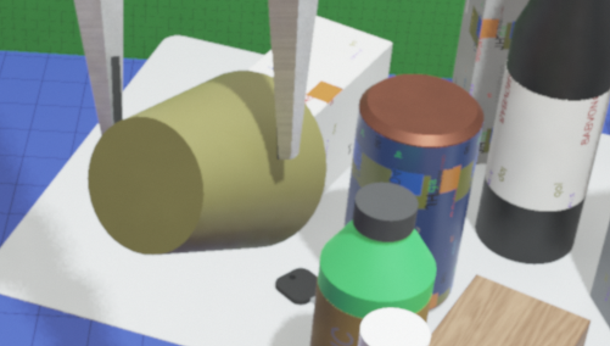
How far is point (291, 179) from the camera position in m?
0.572

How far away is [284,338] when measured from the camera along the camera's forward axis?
797mm

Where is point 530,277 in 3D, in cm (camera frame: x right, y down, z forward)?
(13.1, 6.1, 85.6)

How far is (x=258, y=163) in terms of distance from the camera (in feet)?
1.821

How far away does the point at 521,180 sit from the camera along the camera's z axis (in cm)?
83.5

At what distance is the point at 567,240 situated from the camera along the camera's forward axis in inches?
34.09

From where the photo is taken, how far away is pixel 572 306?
2.750 ft

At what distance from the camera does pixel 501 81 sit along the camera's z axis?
907mm

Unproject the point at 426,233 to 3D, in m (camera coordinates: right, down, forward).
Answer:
(0.065, 0.032, 0.782)

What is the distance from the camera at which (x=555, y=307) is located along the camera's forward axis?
74.4 centimetres

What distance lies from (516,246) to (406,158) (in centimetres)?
13.8

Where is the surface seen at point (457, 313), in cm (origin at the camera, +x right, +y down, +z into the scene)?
(7.6, 7.0, 73.4)

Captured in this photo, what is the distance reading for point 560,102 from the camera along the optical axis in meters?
0.799
